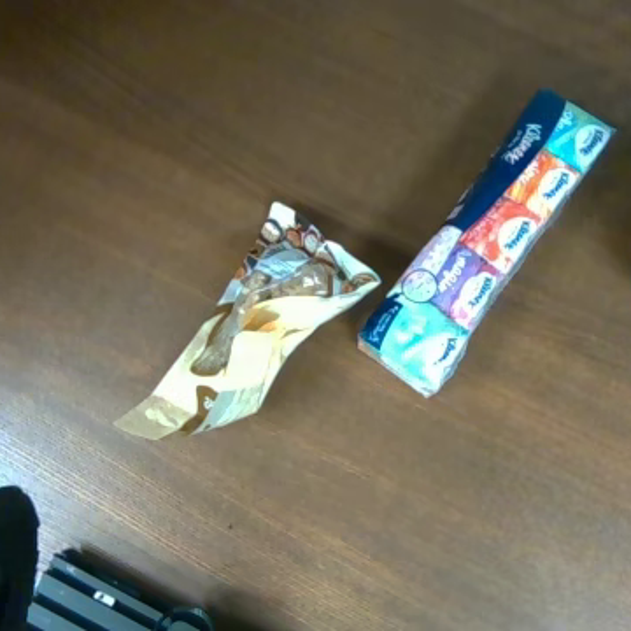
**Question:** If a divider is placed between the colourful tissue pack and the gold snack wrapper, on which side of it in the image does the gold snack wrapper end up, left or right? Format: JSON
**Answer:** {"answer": "left"}

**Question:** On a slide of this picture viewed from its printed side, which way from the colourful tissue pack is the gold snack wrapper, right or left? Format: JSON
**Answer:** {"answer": "left"}

